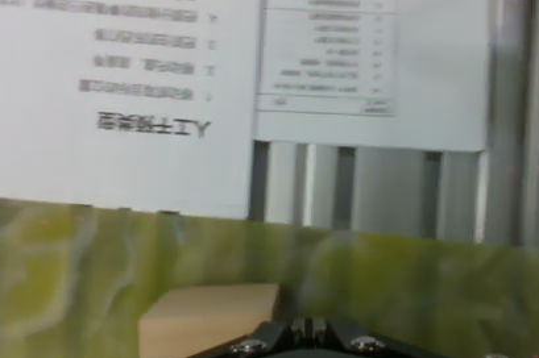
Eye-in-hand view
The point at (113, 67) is 0 millimetres above the tabletop.
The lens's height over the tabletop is 274 millimetres.
